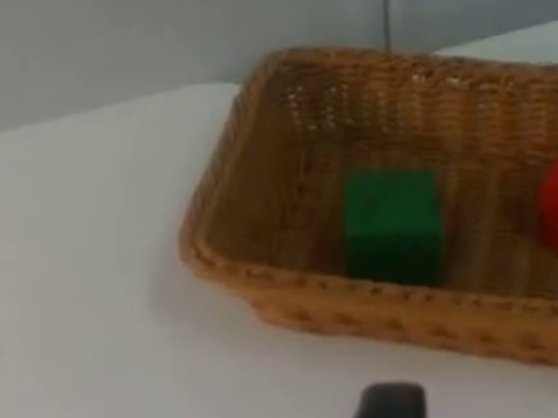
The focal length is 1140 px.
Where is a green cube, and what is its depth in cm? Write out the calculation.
Pixel: (392, 208)
Edges: (344, 227), (441, 227)
Span in the image = 441 - 344 = 97 px
Actual span ≈ 4.9 cm
Depth = focal length · actual span / span in the image = 1140 · 4.9 / 97 = 57.6 cm
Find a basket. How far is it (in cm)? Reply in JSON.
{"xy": [321, 114], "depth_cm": 69.9}
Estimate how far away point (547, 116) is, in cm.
67.8
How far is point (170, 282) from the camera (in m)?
0.636
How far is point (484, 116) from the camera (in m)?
0.683
